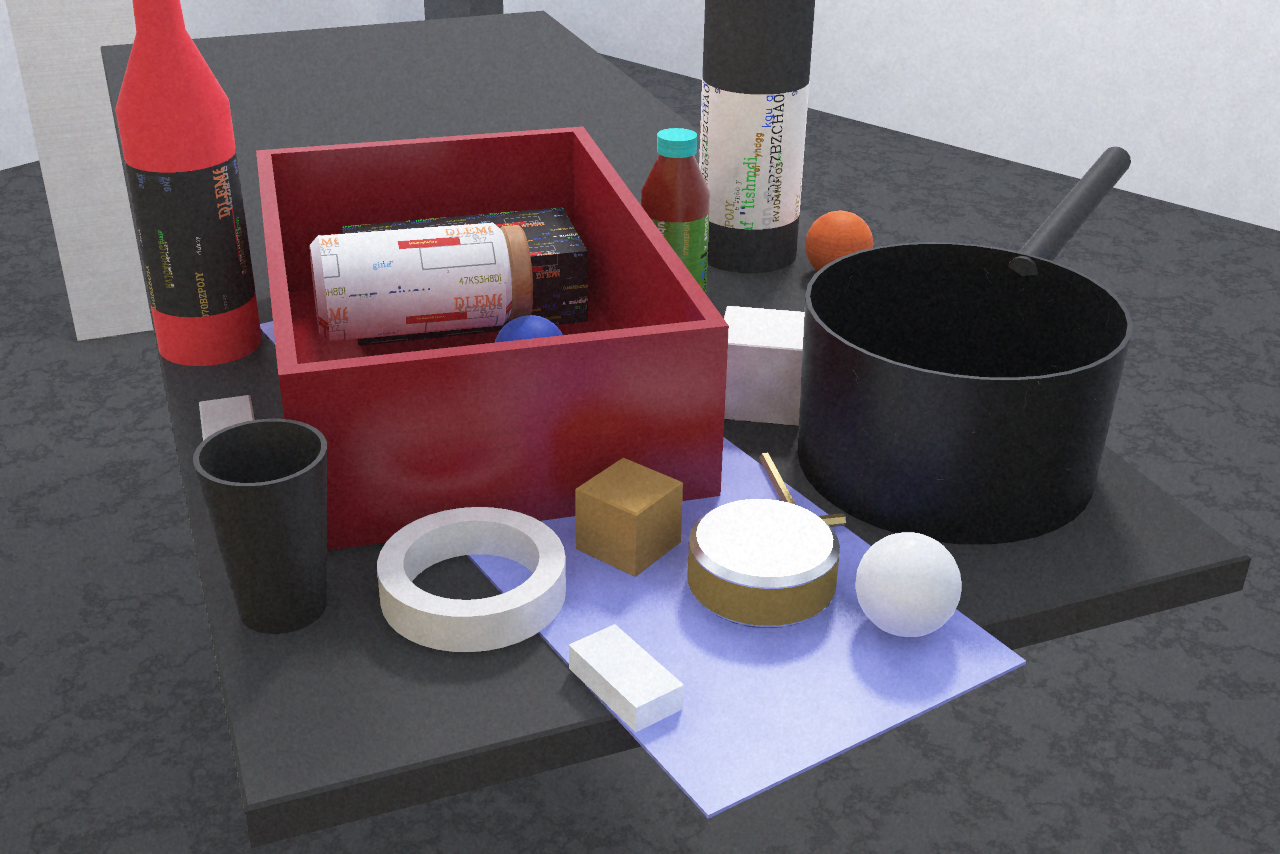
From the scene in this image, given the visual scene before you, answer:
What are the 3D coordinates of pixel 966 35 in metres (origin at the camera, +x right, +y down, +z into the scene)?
(0.800, -0.959, 3.429)

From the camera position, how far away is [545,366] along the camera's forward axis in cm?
80.9

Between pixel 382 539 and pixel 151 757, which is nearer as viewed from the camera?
pixel 382 539

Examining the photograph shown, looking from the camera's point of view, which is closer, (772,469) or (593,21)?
(772,469)

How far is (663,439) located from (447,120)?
800mm

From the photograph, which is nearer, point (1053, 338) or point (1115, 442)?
point (1053, 338)

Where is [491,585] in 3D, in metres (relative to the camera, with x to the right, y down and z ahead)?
(-0.086, 0.091, 0.808)

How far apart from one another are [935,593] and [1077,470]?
169 mm

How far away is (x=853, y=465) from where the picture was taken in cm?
85.7

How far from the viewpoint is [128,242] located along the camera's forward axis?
2.503 metres

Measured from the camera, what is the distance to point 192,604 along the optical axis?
6.206 ft

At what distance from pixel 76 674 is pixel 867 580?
4.377 ft

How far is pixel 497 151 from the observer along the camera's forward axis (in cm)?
112.5

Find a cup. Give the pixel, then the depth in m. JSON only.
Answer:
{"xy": [269, 518], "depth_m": 0.721}

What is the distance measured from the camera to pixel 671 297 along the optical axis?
0.904 metres

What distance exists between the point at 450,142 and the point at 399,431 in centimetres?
38.2

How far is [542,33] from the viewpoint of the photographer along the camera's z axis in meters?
1.862

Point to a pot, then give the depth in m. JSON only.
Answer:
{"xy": [962, 426], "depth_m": 0.807}

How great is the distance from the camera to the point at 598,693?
72.2cm
